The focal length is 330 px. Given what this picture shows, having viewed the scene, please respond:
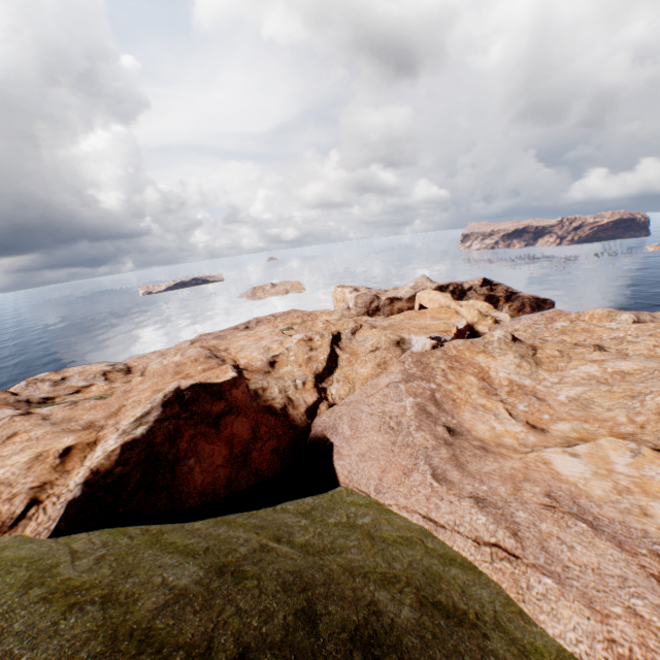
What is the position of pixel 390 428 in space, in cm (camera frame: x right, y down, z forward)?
(476, 778, 2606)

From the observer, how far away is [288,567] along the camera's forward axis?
11938mm

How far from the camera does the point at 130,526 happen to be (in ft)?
43.0

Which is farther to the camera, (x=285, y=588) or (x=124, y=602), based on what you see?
(x=285, y=588)

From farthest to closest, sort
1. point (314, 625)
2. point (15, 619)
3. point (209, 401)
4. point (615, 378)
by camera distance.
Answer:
point (615, 378) → point (209, 401) → point (314, 625) → point (15, 619)

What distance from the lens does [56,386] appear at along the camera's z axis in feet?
112

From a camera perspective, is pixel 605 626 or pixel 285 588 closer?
pixel 285 588

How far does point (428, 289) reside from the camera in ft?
254

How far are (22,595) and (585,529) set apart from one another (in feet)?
66.5

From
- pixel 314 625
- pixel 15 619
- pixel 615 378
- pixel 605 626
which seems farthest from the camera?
pixel 615 378

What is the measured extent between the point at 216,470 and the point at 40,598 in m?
11.5

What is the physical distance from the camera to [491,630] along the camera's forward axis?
1177cm

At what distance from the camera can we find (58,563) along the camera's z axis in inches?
373

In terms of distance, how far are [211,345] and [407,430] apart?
33.7 meters

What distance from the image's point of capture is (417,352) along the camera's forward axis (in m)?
36.5

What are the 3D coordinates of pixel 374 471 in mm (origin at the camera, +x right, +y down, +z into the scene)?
(3148, 9950, 23156)

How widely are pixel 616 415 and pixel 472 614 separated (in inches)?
772

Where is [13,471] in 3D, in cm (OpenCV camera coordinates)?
(-1342, 602, 1401)

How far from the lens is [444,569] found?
14.4 m

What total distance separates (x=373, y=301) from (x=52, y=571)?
68406mm

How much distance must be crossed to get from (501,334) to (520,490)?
75.0ft

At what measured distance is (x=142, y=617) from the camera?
7918 millimetres

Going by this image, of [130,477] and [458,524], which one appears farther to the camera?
[458,524]
